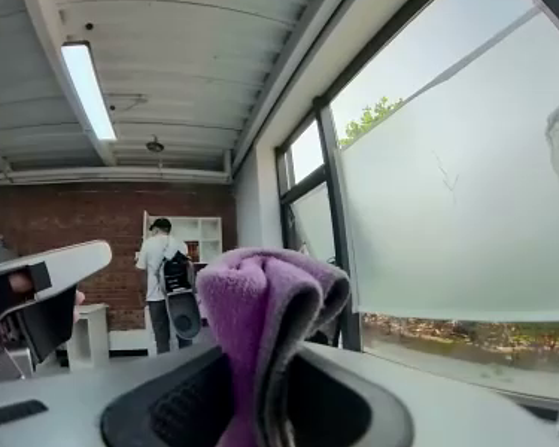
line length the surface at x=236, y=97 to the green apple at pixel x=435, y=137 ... not found
